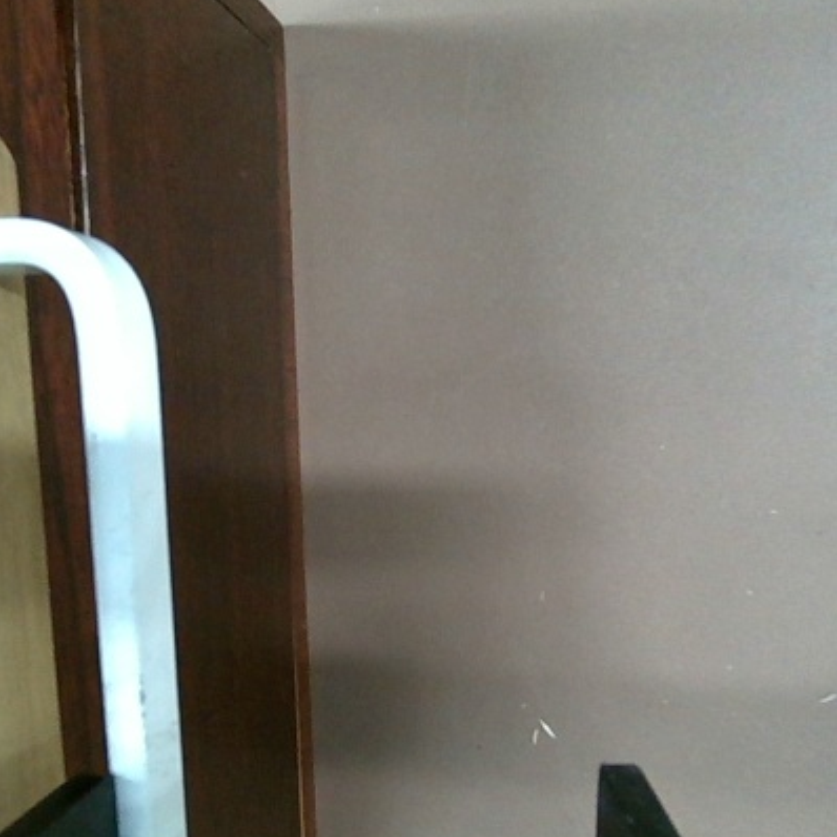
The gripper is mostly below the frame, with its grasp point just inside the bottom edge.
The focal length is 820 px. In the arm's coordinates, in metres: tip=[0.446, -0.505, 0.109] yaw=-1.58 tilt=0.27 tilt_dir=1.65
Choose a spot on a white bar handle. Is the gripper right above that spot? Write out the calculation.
White bar handle: at (131, 596)
Where the gripper would land: (471, 640)
Offset right in the picture ≈ -0.023 m
Offset up in the picture ≈ 0.051 m
Picture right, in the arm's axes = (cos(yaw), sin(yaw)) = (cos(-1.58), sin(-1.58)) = (-0.009, -1.000)
Picture up, in the arm's axes = (-sin(yaw), cos(yaw)) = (1.000, -0.009)
Move = offset right · picture right + offset up · picture up = -0.023 · (-0.009, -1.000) + 0.051 · (1.000, -0.009) = (0.051, 0.023) m
Target = tip + move = (0.446, -0.505) + (0.051, 0.023) = (0.497, -0.482) m
Distance to move = √(0.051² + 0.023²) = 0.056 m
Lined up (within 0.02 m)? 0.056 ≥ 0.02, so no
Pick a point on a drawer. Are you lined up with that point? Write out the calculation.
Drawer: at (181, 406)
Where the gripper would land: (471, 640)
Offset right in the picture ≈ -0.060 m
Offset up in the picture ≈ 0.081 m
Picture right, in the arm's axes = (cos(yaw), sin(yaw)) = (cos(-1.58), sin(-1.58)) = (-0.009, -1.000)
Picture up, in the arm's axes = (-sin(yaw), cos(yaw)) = (1.000, -0.009)
Move = offset right · picture right + offset up · picture up = -0.060 · (-0.009, -1.000) + 0.081 · (1.000, -0.009) = (0.082, 0.059) m
Target = tip + move = (0.446, -0.505) + (0.082, 0.059) = (0.528, -0.446) m
Distance to move = √(0.082² + 0.059²) = 0.101 m
Lined up (within 0.02 m)? 0.101 ≥ 0.02, so no
